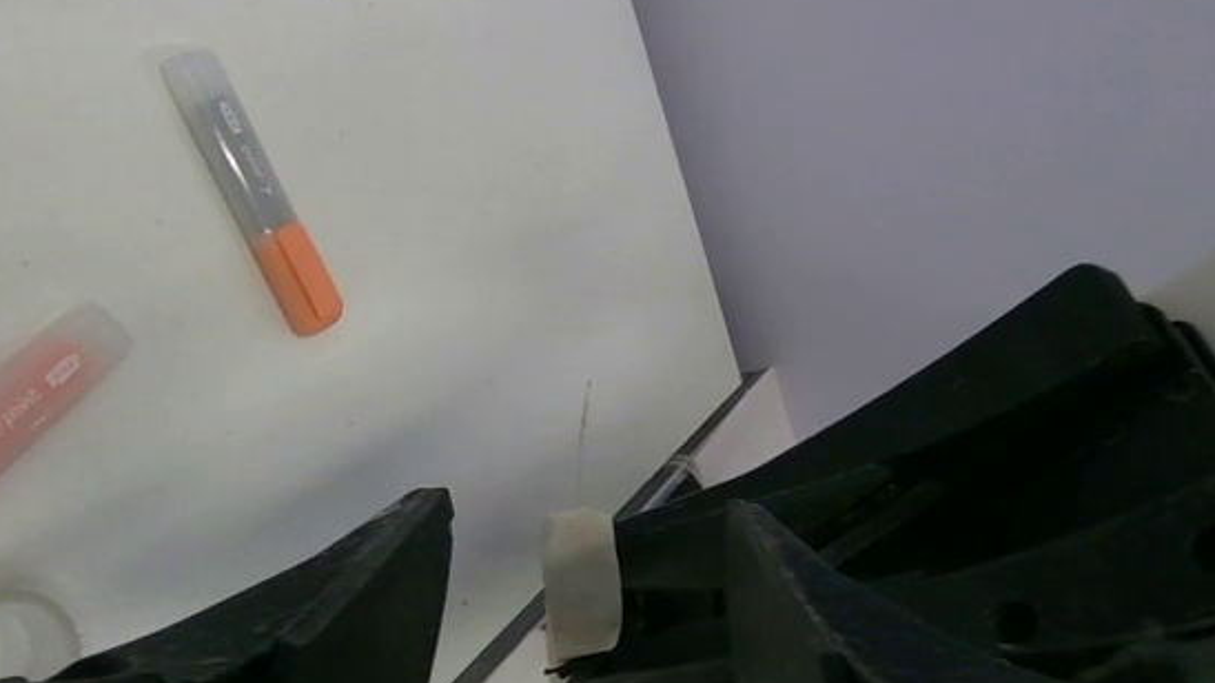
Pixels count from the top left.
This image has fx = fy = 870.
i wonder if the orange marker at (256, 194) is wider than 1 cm Yes.
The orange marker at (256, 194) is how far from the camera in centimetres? The distance from the camera to the orange marker at (256, 194) is 34.8 cm.
